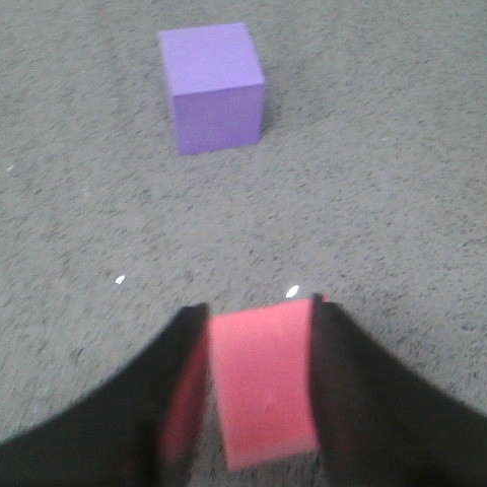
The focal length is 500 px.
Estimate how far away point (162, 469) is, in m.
0.077
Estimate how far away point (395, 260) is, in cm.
33.0
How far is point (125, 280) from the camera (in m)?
0.311
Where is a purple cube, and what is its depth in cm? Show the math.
Pixel: (212, 68)
Edge pixels: (207, 27), (224, 147)
Span in the image = sqrt((224 - 207)^2 + (147 - 27)^2) = 121 px
True span: about 8.3 cm
Distance from the camera = focal length * true span / span in the image = 500 * 8.3 / 121 = 34.3 cm
